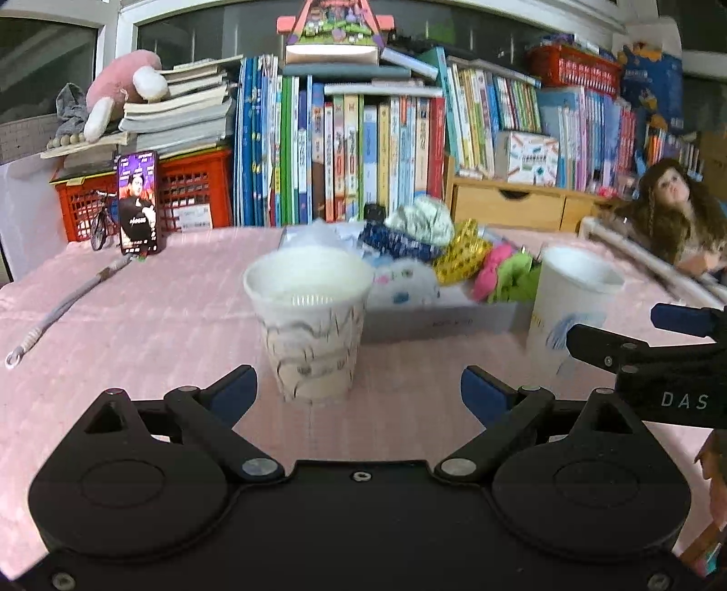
| the spot at (147, 511) vs the spot at (190, 399) nearer | The spot at (147, 511) |
| spatial distance the spot at (320, 452) to the spot at (191, 482) | 146 mm |
| the spot at (191, 482) camera range | 50 mm |
| the spot at (237, 153) range from camera | 492 mm |
